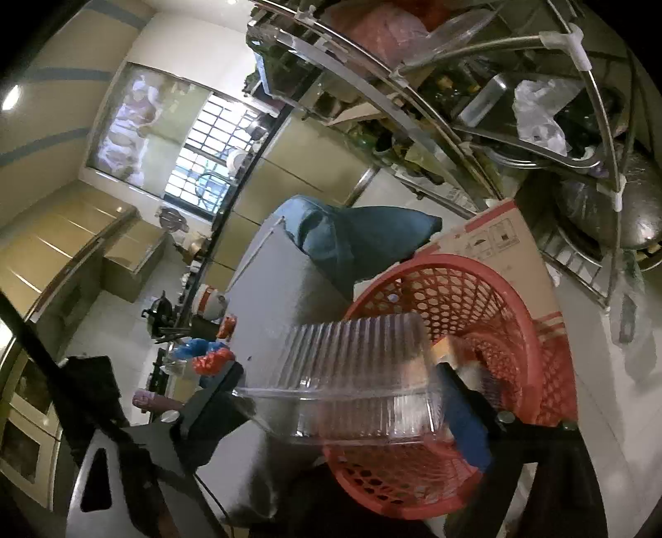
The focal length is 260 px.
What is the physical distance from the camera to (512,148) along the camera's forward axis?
267 mm

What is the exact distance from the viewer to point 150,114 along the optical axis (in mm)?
1417

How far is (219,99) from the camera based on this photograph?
5.480ft

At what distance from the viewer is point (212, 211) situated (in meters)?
2.308

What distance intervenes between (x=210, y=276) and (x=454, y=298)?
178.6 centimetres

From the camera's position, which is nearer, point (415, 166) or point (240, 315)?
point (240, 315)

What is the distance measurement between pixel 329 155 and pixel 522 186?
52.31 inches

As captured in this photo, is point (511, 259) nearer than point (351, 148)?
Yes

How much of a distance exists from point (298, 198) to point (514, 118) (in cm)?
49.4

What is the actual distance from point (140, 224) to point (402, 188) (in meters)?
2.323

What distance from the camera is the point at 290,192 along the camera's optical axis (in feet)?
5.354

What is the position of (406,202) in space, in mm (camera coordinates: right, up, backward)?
(374, 467, -1248)

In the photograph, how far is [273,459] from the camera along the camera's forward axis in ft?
0.860

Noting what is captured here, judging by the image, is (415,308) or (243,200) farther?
(243,200)

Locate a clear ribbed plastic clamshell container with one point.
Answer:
[356,372]

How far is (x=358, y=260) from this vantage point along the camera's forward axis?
1.305 ft

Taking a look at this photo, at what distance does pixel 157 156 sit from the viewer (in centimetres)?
169.9

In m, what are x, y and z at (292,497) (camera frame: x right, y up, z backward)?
(-0.057, -0.273, -0.253)
